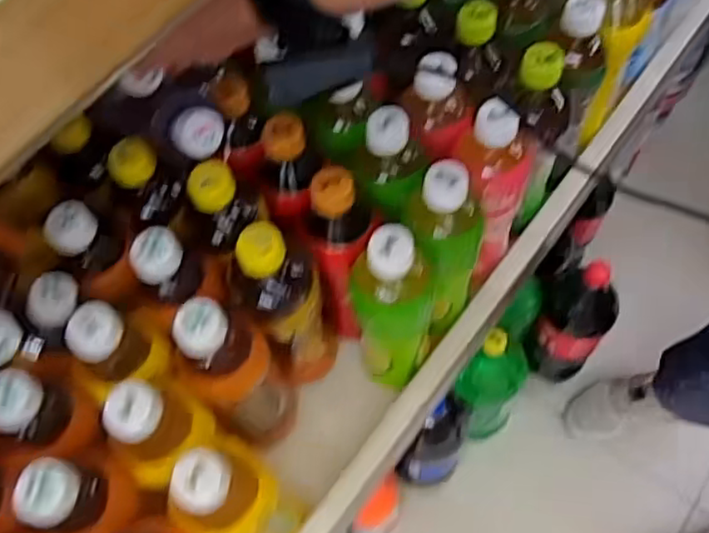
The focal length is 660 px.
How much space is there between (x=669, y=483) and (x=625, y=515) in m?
0.087

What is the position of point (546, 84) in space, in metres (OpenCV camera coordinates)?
(0.146, -0.138, 0.501)

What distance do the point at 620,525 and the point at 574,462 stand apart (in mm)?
123

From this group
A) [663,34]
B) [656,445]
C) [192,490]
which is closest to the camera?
[192,490]

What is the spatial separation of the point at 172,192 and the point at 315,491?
0.975 feet

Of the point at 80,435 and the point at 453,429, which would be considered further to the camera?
the point at 453,429

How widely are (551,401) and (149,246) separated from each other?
0.813m

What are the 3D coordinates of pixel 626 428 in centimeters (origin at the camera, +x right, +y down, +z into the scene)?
(41.9, 25.0, 101.6)

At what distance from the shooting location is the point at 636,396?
39.50 inches

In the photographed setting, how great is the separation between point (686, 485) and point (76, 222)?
0.966 m

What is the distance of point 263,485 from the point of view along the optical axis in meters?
0.415

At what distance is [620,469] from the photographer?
40.66 inches

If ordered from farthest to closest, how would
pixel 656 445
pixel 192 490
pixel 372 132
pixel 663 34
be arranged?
pixel 656 445
pixel 663 34
pixel 372 132
pixel 192 490

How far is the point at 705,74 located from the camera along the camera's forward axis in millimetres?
1315

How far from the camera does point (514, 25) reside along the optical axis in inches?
22.72

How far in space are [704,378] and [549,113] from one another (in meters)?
0.400

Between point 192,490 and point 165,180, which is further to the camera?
point 165,180

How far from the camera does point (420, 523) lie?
1058mm

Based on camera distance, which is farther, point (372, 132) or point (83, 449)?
point (372, 132)

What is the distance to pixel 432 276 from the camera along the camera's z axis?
0.491 meters

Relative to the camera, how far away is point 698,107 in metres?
1.335

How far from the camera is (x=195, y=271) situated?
1.611ft

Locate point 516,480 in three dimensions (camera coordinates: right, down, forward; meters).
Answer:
(0.261, 0.344, 1.061)
